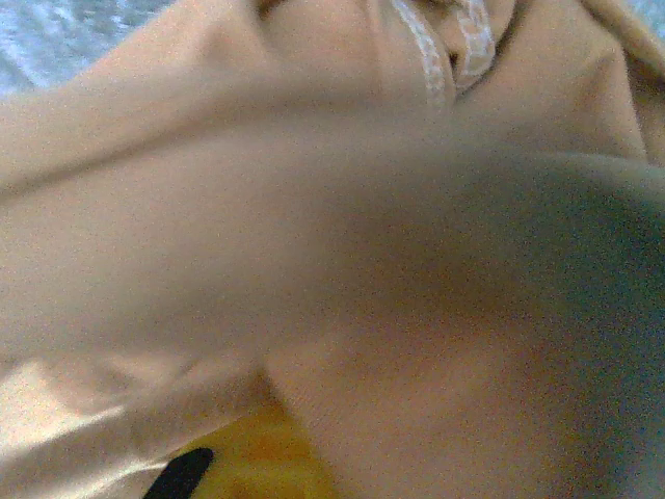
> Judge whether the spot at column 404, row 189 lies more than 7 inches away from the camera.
nope
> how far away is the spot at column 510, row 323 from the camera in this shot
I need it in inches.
3.1 inches
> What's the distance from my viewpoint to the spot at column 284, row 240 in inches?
3.6 inches
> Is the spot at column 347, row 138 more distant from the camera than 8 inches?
nope
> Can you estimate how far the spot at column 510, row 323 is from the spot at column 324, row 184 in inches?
1.9 inches
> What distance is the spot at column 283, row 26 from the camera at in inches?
3.5 inches
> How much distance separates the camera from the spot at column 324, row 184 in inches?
3.5 inches
